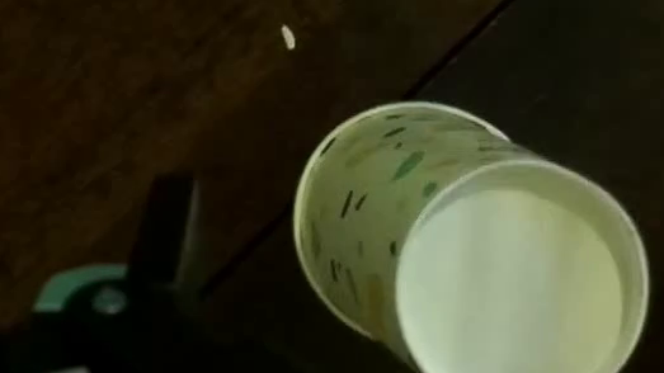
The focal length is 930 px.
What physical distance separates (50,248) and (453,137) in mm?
148

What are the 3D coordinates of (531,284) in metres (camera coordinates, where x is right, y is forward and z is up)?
(0.046, 0.222, -0.022)

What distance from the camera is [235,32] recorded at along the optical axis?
1.061 ft

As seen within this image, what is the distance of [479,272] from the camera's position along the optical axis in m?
0.220

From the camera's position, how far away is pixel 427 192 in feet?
0.739

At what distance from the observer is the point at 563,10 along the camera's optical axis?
33.0 cm

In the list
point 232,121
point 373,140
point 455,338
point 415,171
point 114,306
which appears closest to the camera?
point 114,306

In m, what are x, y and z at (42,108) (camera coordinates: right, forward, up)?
(-0.102, 0.321, 0.027)

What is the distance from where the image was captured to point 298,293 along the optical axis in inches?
13.03

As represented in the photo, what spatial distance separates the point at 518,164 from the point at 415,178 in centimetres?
3.2

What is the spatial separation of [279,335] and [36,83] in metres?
0.123

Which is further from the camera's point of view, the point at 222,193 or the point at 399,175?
the point at 222,193

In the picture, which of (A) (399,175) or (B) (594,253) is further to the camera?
(A) (399,175)

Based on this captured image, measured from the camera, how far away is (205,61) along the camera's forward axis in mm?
323

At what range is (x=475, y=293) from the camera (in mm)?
220

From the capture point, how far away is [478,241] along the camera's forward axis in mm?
220

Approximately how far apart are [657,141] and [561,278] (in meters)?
0.136

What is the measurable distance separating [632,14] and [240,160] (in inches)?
5.84

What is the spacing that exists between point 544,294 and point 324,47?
137mm

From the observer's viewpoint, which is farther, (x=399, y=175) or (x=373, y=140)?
(x=373, y=140)

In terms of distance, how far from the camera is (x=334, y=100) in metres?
0.326

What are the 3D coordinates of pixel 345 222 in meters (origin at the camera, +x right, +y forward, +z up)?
(0.004, 0.269, -0.010)

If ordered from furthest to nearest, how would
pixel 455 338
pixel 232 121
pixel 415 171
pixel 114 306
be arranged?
pixel 232 121 > pixel 415 171 > pixel 455 338 > pixel 114 306
